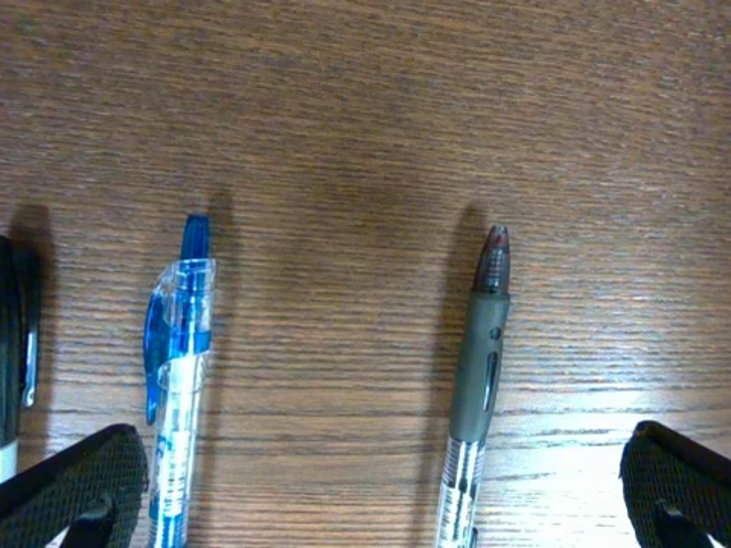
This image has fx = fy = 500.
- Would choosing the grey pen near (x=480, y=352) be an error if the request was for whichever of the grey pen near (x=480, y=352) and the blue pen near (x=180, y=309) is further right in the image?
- no
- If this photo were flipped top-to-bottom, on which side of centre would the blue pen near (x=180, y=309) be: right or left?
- left
